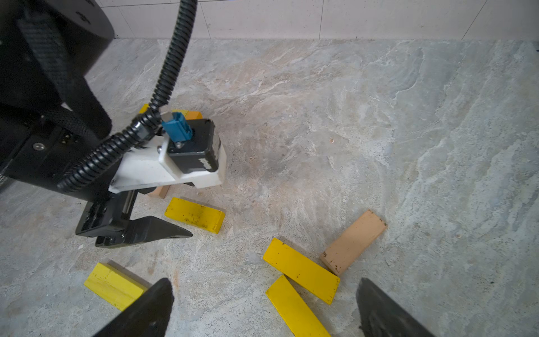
Horizontal alignment with the yellow block at pixel (313, 276) requires moving which way, left or right? Tell me briefly. Answer: Right, as far as I can tell.
Move the end effector until it points at the screwed white bracket — how far in each direction, sideways and vertical in inches? Tell me briefly. Answer: 3.6 inches to the left and 1.1 inches up, roughly.
Where is the yellow bar at pixel (184, 211) left-right relative to the gripper fingers, and how far in inches? Tell me briefly. Answer: Around 4.7 inches to the left.
The tan block at pixel (367, 227) right of the gripper? Answer: yes
Is the gripper going to be short of the screwed white bracket even after moving 1 inch in the direction it points? Answer: yes
